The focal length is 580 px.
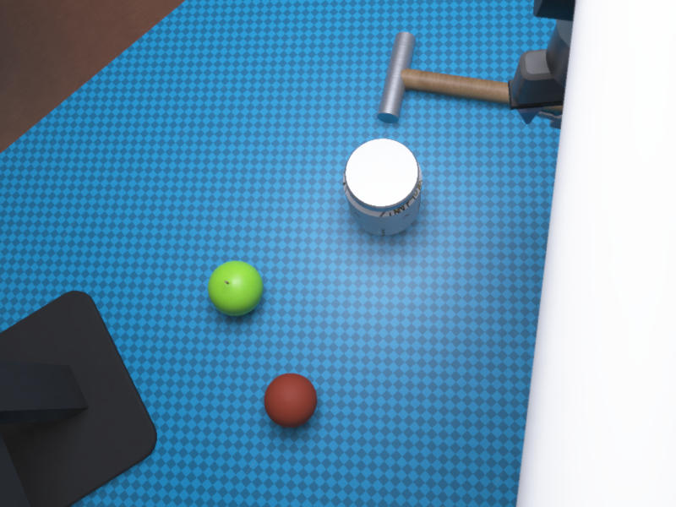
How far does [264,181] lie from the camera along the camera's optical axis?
71.1cm

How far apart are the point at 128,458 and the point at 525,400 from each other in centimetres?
43.8

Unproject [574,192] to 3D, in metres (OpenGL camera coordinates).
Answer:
(0.096, 0.025, -0.235)

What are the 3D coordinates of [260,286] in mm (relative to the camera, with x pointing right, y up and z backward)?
(-86, -37, -643)

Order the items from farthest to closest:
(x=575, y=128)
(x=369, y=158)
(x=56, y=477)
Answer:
(x=56, y=477) > (x=369, y=158) > (x=575, y=128)

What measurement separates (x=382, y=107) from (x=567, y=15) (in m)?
0.389

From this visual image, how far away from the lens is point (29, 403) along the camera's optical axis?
1.830 ft

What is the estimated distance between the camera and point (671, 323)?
7.66 inches

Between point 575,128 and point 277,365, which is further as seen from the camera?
point 277,365

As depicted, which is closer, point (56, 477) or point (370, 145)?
point (370, 145)

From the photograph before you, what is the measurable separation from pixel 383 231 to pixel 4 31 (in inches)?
72.63

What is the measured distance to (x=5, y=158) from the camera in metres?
0.759

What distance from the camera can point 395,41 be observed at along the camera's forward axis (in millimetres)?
714

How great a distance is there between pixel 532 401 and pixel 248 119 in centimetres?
59.1

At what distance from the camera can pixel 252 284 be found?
0.632m

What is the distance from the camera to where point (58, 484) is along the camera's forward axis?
640 mm

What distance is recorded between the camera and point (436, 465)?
612 millimetres
